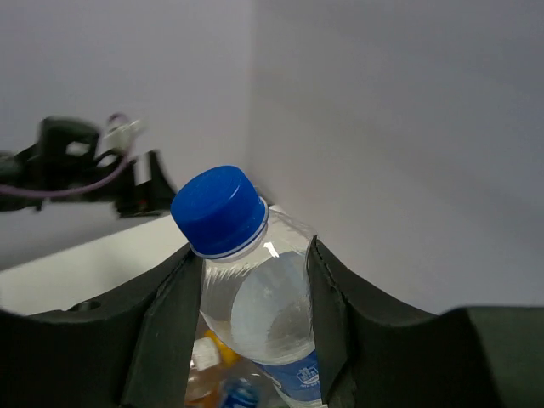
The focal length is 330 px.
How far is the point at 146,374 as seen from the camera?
75 millimetres

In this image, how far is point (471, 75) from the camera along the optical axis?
46.7 cm

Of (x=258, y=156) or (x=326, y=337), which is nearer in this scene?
(x=326, y=337)

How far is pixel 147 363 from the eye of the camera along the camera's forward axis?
75 mm

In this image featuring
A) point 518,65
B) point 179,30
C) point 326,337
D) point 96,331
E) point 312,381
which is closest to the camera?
point 96,331

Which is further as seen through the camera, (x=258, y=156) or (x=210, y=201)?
(x=258, y=156)

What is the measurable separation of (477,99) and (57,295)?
865 millimetres

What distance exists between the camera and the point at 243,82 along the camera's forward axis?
2.938 feet

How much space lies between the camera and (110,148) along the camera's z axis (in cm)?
50.0

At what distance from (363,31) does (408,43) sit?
9.6 centimetres

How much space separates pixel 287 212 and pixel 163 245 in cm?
35.5

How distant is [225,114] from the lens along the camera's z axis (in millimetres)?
917

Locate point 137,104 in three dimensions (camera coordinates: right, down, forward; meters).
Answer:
(-0.312, -0.243, 0.766)

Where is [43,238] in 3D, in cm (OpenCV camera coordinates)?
(-55.9, 7.2, 80.6)

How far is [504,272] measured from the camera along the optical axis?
1.672ft

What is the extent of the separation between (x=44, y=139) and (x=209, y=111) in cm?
51.6

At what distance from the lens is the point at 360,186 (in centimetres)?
70.4

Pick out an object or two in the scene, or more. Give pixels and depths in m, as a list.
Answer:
- blue-capped bottle (259,297): 0.127 m
